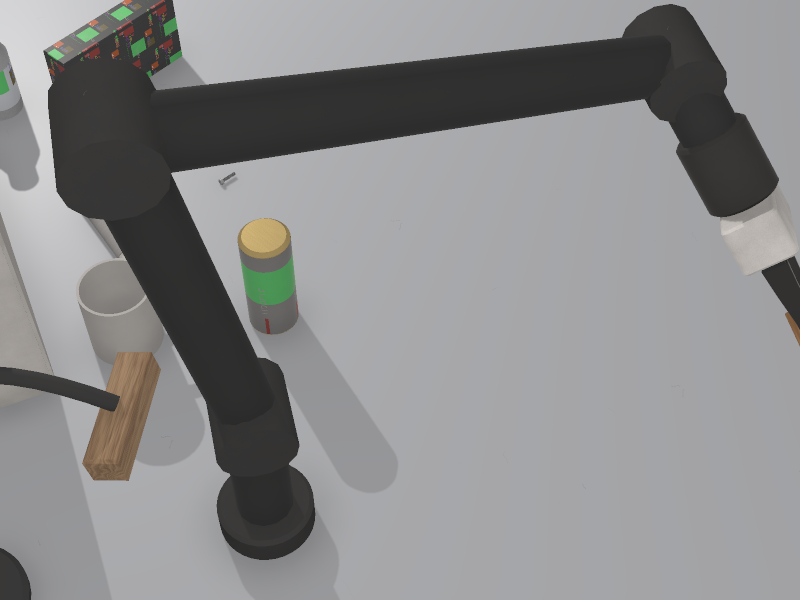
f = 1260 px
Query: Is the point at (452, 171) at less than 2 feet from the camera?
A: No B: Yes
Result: A
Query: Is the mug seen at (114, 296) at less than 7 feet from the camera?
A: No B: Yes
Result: B
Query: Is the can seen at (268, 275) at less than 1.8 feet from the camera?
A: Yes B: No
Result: B
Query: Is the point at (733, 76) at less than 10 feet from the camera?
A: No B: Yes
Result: B
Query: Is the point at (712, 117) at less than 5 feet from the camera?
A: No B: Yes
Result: B
